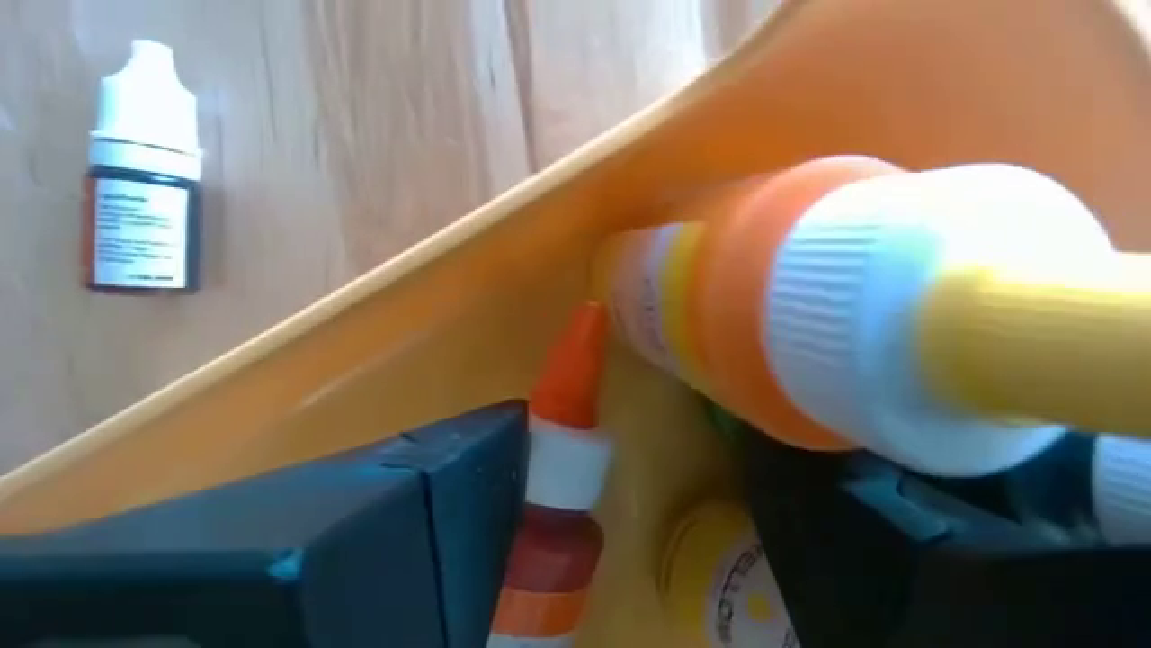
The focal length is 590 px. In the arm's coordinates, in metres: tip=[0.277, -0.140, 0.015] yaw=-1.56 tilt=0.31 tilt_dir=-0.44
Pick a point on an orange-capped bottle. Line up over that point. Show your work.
Orange-capped bottle: at (562, 452)
Where the gripper would land: (628, 406)
Error right in the image ≈ -0.016 m
Error up in the image ≈ -0.003 m
Image right, in the arm's axes = (cos(yaw), sin(yaw)) = (cos(-1.56), sin(-1.56)) = (0.011, -1.000)
Image up, in the arm's axes = (-sin(yaw), cos(yaw)) = (1.000, 0.011)
Move = error right · image right + error up · image up = -0.016 · (0.011, -1.000) + (-0.003) · (1.000, 0.011) = (-0.003, 0.016) m
Goal = tip + move = (0.277, -0.140) + (-0.003, 0.016) = (0.274, -0.124) m
Distance to move = √((-0.003)² + 0.016²) = 0.016 m
Already lined up (within 0.02 m)? 0.016 < 0.02, so yes
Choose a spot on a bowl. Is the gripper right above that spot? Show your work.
Bowl: at (362, 362)
Where the gripper would land: (628, 406)
Error right in the image ≈ -0.055 m
Error up in the image ≈ 0.009 m
Image right, in the arm's axes = (cos(yaw), sin(yaw)) = (cos(-1.56), sin(-1.56)) = (0.011, -1.000)
Image up, in the arm's axes = (-sin(yaw), cos(yaw)) = (1.000, 0.011)
Move = error right · image right + error up · image up = -0.055 · (0.011, -1.000) + 0.009 · (1.000, 0.011) = (0.008, 0.055) m
Goal = tip + move = (0.277, -0.140) + (0.008, 0.055) = (0.285, -0.085) m
Distance to move = √(0.008² + 0.055²) = 0.056 m
Lined up (within 0.02 m)? 0.056 ≥ 0.02, so no
